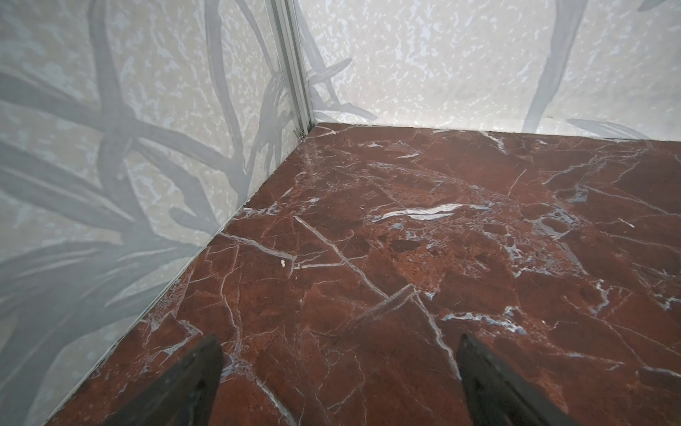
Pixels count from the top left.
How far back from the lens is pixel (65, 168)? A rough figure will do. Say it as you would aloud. Two hundred four millimetres
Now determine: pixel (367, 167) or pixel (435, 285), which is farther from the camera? Pixel (367, 167)
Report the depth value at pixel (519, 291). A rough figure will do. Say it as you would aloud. One hundred eighty-nine millimetres
